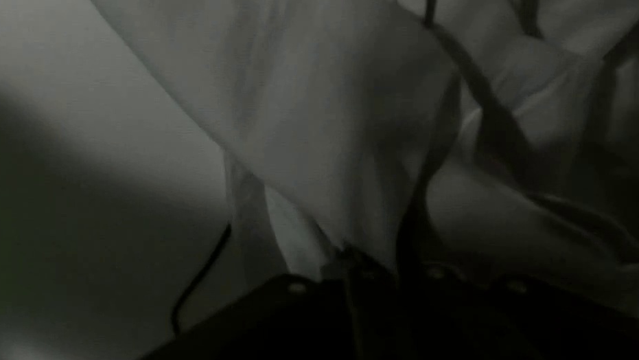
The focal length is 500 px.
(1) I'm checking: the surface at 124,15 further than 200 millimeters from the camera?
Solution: No.
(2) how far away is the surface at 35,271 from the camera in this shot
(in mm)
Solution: Looks like 314 millimeters.
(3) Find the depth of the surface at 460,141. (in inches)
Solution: It's about 6.2 inches away.
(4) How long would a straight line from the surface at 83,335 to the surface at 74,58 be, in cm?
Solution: About 19.0 centimeters.
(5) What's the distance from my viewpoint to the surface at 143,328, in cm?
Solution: Approximately 33.8 centimeters.
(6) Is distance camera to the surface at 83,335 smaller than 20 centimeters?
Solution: No.
